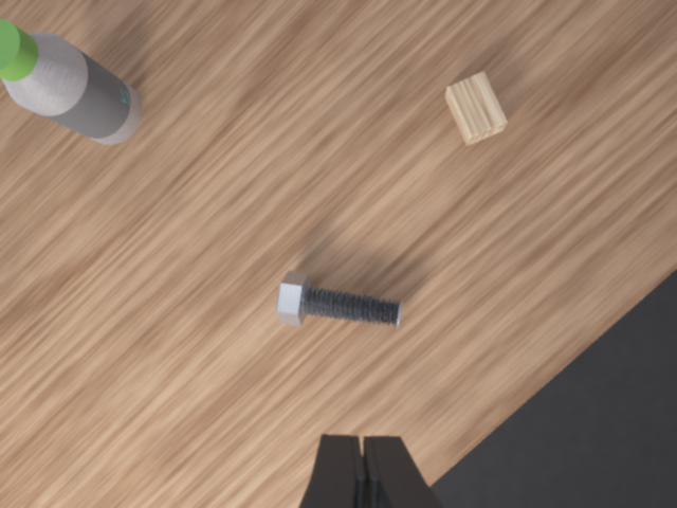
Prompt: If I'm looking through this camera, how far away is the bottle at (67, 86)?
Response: 283 mm

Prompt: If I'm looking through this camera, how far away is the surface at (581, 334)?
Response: 297 mm

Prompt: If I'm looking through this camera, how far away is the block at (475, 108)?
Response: 298 mm

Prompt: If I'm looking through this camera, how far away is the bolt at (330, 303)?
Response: 298 mm

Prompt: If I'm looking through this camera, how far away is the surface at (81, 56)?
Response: 294 mm

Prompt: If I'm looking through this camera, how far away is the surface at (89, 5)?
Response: 369 mm

